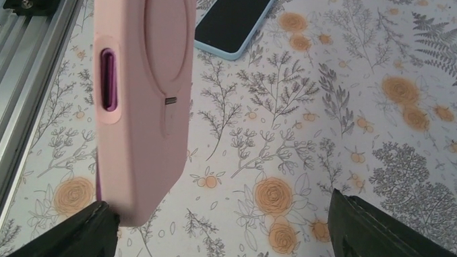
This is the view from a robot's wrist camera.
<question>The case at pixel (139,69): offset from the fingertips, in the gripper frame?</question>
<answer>left 0.030 m, then up 0.043 m, then forward 0.021 m</answer>
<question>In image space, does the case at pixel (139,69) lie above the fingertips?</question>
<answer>yep</answer>
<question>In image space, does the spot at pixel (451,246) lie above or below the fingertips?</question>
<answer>below</answer>
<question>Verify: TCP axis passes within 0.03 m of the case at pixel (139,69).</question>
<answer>nope</answer>
